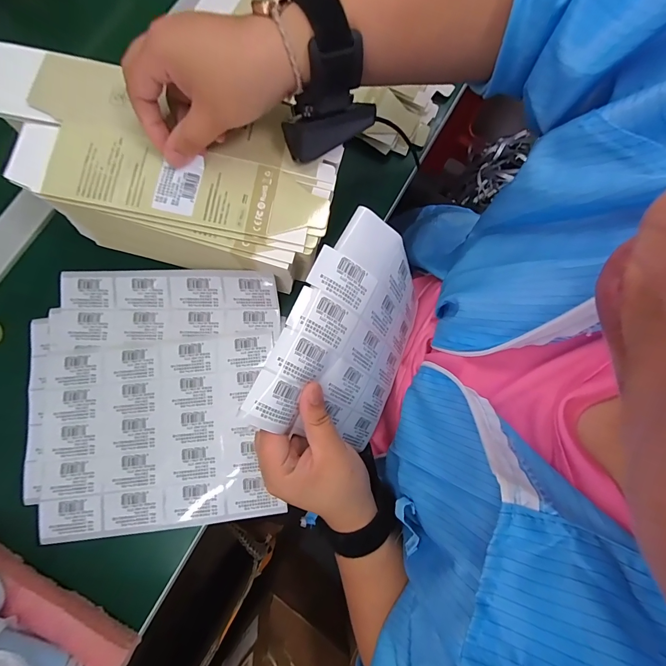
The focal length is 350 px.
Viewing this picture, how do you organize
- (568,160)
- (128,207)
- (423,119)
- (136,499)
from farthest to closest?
(423,119) → (136,499) → (128,207) → (568,160)

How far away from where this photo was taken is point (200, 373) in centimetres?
32.9

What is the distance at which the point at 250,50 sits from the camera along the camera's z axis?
21.4 centimetres

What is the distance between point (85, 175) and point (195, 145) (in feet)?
0.290

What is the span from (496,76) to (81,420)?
1.448 feet

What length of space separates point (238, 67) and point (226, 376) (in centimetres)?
23.4

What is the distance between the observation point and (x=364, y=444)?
12.90 inches

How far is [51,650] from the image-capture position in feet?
0.808

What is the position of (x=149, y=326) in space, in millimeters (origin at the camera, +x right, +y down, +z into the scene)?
(-176, -5, 339)

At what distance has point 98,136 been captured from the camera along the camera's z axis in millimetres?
273

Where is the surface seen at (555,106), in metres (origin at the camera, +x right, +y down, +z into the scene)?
(0.142, -0.144, 0.229)

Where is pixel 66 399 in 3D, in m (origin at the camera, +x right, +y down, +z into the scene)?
(-0.243, 0.062, 0.320)

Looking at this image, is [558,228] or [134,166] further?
[134,166]

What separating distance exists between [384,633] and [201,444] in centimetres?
20.8

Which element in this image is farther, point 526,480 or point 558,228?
point 558,228

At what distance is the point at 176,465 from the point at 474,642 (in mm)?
261

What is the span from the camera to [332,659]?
60.8 centimetres

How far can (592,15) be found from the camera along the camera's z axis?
0.198 m

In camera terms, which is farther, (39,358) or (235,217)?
(39,358)

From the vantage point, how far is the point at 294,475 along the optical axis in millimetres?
235

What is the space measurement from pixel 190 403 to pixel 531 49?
1.221 ft

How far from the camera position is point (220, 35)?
21.2 cm

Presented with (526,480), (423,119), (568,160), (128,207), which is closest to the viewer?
(526,480)
